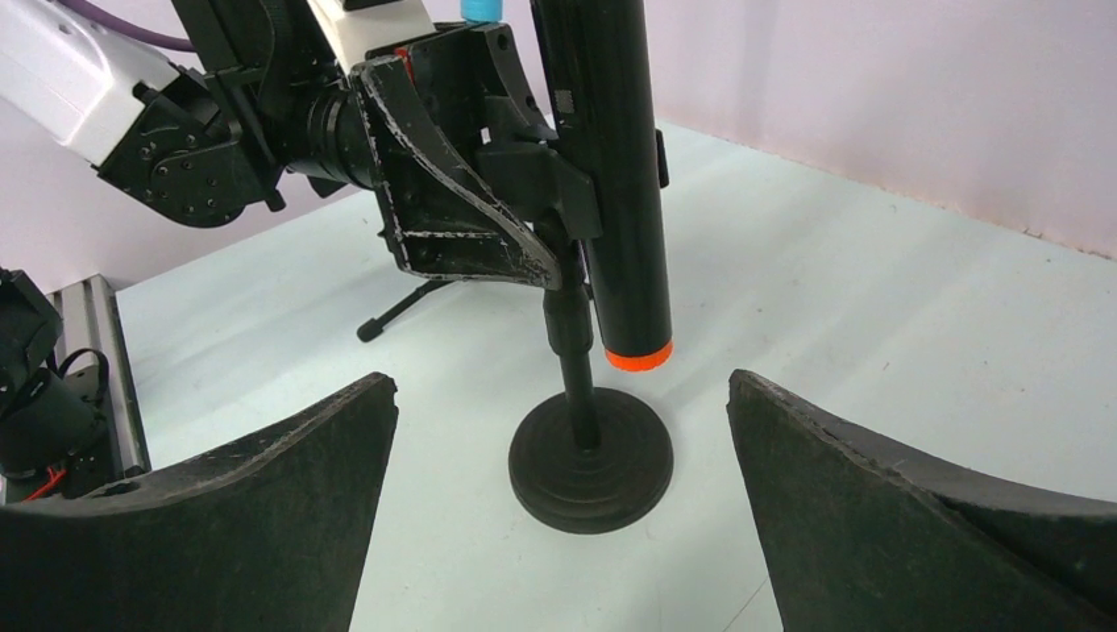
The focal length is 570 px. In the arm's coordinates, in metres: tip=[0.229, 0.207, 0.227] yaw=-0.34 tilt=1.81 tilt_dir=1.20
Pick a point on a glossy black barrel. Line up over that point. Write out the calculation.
Glossy black barrel: at (592, 29)
Spot straight below the gripper: below the image
Gap right in the image ≈ 0.018 m
Gap up in the image ≈ 0.086 m
Image right, in the arm's axes = (cos(yaw), sin(yaw)) = (cos(-0.34), sin(-0.34)) = (0.943, -0.333)
Image up, in the arm's axes = (-sin(yaw), cos(yaw)) = (0.333, 0.943)
Move = gap right · image right + gap up · image up = 0.018 · (0.943, -0.333) + 0.086 · (0.333, 0.943) = (0.046, 0.075) m
New position = tip + move = (0.229, 0.207) + (0.046, 0.075) = (0.275, 0.282) m
Distance to move = √(0.046² + 0.075²) = 0.088 m
Lined up to begin with (within 0.02 m)? 0.088 ≥ 0.02, so no
